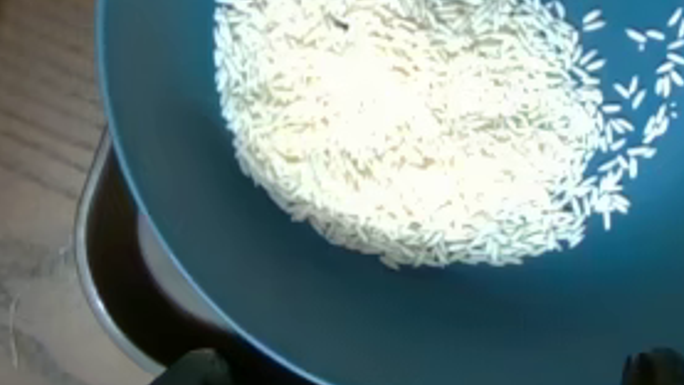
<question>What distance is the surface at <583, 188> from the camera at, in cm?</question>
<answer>It's about 24.5 centimeters away.</answer>
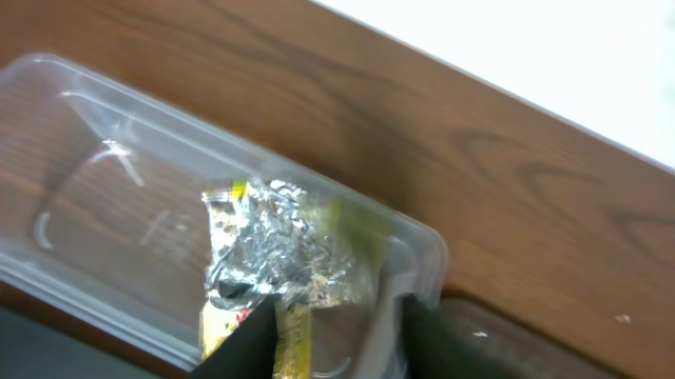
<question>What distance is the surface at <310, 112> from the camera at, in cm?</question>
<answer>It's about 36.5 centimeters away.</answer>
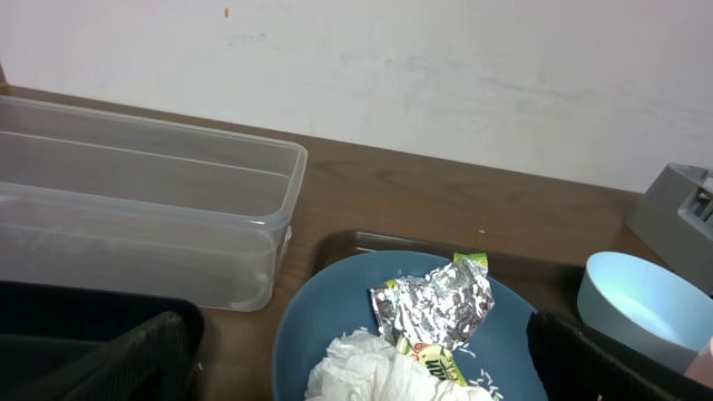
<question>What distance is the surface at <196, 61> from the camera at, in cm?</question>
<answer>It's about 54.1 centimeters away.</answer>
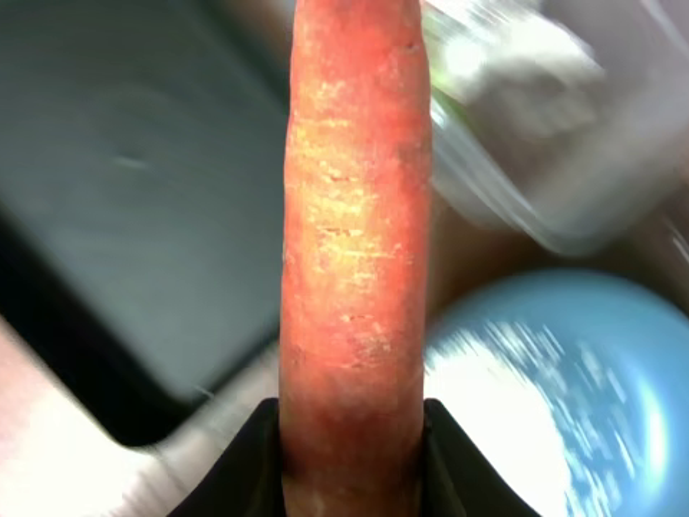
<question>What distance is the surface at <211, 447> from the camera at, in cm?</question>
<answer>It's about 27.3 centimeters away.</answer>
